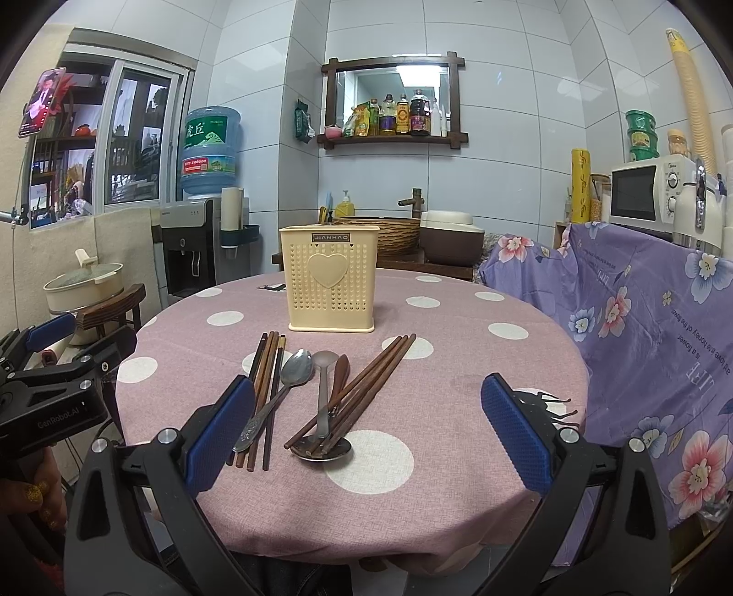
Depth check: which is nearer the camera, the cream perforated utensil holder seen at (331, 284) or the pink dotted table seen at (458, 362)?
The pink dotted table is closest.
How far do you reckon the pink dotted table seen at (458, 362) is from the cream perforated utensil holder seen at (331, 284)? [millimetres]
Just about 207 millimeters.
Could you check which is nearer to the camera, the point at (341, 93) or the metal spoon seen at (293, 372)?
The metal spoon seen at (293, 372) is closest.
